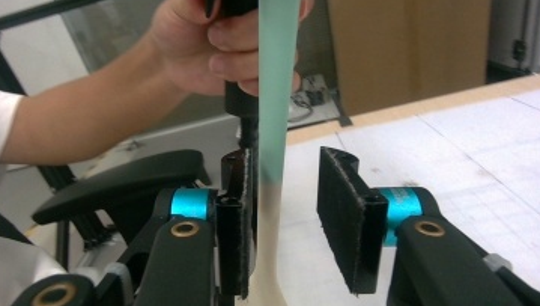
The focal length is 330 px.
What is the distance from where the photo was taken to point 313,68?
241.0 centimetres

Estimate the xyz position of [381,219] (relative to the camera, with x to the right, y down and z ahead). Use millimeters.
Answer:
(25, 15, 76)

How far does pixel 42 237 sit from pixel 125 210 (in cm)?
30.0

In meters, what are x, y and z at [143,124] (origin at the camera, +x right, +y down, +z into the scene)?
(-0.128, -0.029, 0.325)

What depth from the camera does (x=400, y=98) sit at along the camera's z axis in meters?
1.83

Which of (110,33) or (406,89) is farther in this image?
(110,33)

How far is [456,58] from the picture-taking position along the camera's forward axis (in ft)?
5.68

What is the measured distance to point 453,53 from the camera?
5.651 ft

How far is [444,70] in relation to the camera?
5.759 ft

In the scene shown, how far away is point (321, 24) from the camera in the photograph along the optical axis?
7.446 feet

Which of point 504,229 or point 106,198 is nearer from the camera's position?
point 504,229

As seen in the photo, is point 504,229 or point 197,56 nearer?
point 197,56

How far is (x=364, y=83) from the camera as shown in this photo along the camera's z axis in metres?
1.81

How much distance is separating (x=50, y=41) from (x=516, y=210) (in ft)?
8.83

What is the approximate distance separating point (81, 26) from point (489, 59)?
8.655 feet

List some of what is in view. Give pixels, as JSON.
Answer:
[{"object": "spatula", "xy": [270, 156]}]

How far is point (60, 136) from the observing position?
0.34m

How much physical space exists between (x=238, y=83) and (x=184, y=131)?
254.6 cm
